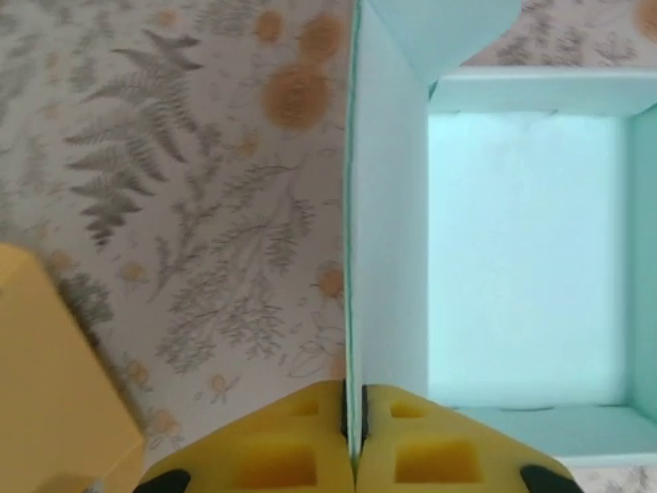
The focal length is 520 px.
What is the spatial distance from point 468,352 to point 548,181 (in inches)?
3.30

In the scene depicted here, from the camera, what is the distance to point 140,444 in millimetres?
306

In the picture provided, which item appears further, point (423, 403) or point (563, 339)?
point (563, 339)

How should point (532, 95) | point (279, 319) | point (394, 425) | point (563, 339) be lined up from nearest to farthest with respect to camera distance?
1. point (394, 425)
2. point (532, 95)
3. point (563, 339)
4. point (279, 319)

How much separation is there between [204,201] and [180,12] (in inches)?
5.57

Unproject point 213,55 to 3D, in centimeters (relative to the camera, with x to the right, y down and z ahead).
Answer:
(-7.8, -13.0, 34.7)

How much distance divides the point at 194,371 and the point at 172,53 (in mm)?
214

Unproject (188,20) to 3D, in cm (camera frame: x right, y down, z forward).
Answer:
(-9.8, -15.8, 35.7)

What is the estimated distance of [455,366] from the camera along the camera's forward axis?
0.231 meters

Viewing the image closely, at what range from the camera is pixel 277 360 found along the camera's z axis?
0.304m

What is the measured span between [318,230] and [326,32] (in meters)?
0.129

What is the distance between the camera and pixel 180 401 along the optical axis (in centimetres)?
31.7

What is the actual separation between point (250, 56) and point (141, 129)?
0.296 feet

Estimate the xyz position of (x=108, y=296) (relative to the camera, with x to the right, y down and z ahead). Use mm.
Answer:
(-143, 32, 341)

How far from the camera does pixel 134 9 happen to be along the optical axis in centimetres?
37.1

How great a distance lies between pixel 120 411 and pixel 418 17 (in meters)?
0.279

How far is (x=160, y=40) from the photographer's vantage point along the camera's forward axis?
1.184 ft

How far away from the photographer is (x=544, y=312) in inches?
8.94

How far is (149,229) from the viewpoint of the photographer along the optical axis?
340 mm

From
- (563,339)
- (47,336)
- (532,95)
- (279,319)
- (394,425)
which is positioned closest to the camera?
(394,425)

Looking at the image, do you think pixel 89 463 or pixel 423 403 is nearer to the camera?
pixel 423 403

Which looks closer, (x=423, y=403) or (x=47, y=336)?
(x=423, y=403)

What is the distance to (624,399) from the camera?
8.96 inches
